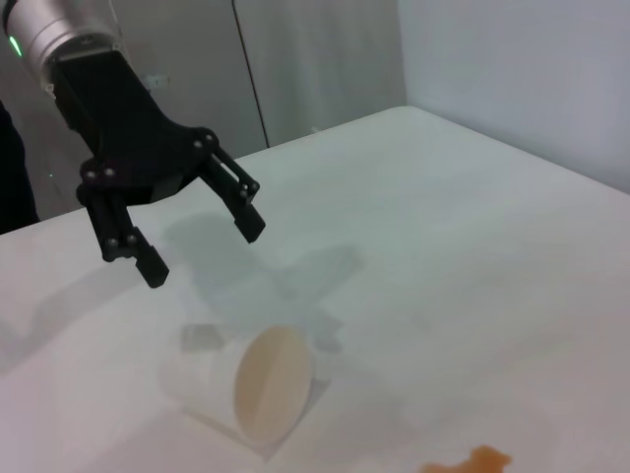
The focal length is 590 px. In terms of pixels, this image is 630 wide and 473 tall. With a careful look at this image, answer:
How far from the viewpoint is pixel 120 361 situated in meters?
0.464

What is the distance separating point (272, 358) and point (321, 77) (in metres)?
0.975

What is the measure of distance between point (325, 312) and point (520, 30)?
36.2 cm

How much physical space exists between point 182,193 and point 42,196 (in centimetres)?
88.0

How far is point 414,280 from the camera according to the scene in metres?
0.492

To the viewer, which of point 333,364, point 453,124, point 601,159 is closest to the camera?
point 333,364

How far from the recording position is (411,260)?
1.700 ft

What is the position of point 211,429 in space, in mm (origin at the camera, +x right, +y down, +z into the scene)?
(-72, 124, 390)

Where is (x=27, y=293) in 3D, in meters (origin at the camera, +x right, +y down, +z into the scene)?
(-0.279, 0.052, 0.571)

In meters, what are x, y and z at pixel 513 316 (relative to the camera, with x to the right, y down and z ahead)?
(0.140, 0.057, 0.436)

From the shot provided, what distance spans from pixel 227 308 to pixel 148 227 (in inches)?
7.85

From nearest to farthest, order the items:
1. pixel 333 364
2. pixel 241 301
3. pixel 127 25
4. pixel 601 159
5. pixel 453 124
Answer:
1. pixel 333 364
2. pixel 241 301
3. pixel 601 159
4. pixel 453 124
5. pixel 127 25

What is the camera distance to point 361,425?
0.373 m

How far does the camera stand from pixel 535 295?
454 mm

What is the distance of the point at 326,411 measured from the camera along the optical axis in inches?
15.23

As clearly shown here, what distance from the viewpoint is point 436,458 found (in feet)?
1.131

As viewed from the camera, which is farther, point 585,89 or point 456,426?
point 585,89

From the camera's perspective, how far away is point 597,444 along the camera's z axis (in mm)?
336

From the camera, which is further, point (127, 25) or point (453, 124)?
point (127, 25)

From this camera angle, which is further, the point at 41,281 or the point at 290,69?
the point at 290,69

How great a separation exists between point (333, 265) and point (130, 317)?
0.180 metres

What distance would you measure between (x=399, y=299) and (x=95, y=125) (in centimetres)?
25.9

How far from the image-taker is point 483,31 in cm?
66.0
